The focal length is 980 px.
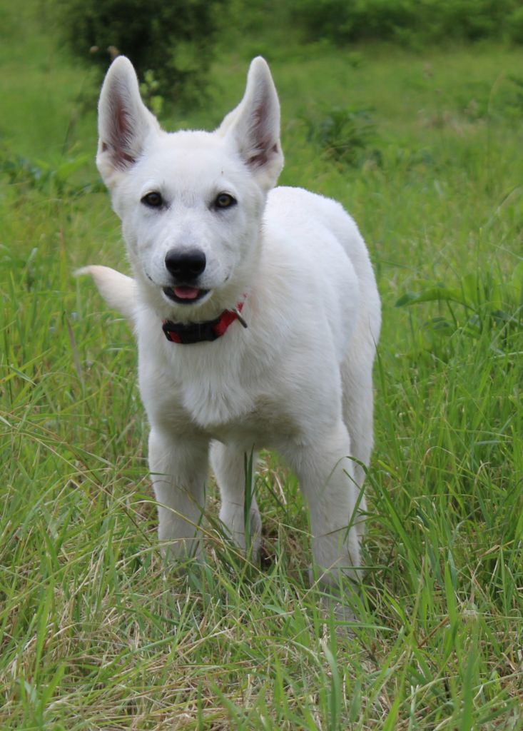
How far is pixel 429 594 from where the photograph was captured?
8.46 feet

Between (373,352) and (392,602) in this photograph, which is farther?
(373,352)

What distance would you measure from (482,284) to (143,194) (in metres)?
1.67

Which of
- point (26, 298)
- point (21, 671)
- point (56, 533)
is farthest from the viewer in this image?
point (26, 298)

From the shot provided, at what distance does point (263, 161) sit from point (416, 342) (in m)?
1.14

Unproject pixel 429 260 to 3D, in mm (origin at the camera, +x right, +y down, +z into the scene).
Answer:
(892, -560, 5195)

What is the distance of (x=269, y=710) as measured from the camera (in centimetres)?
235

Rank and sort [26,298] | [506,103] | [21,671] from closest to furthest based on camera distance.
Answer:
[21,671], [26,298], [506,103]

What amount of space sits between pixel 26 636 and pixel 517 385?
6.21ft

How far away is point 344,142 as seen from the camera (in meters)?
8.46

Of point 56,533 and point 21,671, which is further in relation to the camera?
point 56,533

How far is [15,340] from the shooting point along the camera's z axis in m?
3.95

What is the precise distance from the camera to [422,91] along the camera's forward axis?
1434cm

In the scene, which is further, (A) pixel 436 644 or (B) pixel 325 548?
(B) pixel 325 548

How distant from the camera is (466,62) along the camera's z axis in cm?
1659

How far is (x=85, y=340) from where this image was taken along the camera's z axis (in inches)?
165

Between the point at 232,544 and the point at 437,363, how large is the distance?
1.28m

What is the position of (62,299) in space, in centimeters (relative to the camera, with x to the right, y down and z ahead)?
(-90, -30, 440)

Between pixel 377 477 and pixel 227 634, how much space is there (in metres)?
0.97

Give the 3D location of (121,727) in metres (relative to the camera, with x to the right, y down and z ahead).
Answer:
(-0.33, 0.86, 2.32)

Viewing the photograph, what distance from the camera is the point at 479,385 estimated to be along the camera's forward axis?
3455 mm

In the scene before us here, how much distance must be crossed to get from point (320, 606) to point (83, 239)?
304 centimetres

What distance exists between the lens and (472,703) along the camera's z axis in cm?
219
